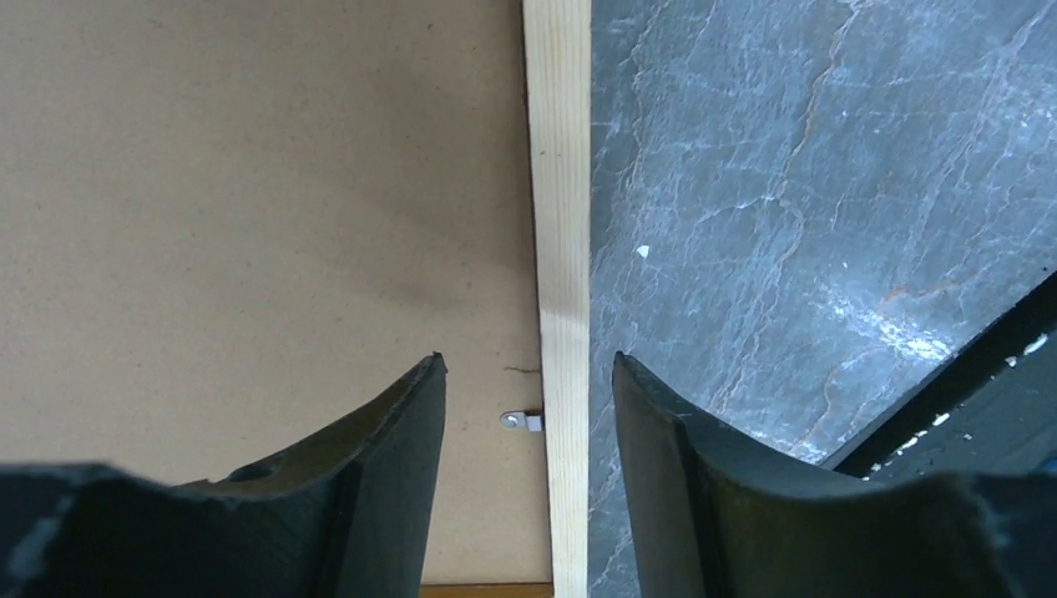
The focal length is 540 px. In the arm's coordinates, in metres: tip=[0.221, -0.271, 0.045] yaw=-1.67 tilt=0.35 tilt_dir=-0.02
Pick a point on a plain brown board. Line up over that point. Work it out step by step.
Plain brown board: pixel (266, 211)
Spot straight below the gripper: (533, 313)
Offset right in the image: about -0.082 m
Offset up in the image: about 0.032 m
Image right, in the arm's axes = (cos(yaw), sin(yaw)) = (cos(-1.67), sin(-1.67)) = (-0.099, -0.995)
Image up, in the arm's axes = (-sin(yaw), cos(yaw)) = (0.995, -0.099)
Move = offset right * image right + offset up * image up = -0.082 * (-0.099, -0.995) + 0.032 * (0.995, -0.099) = (0.040, 0.078) m
New position = tip + move = (0.221, -0.271) + (0.040, 0.078) = (0.261, -0.193) m
Distance to move = sqrt(0.040^2 + 0.078^2) = 0.088 m
Already lined up (within 0.02 m)? 0.088 >= 0.02, so no
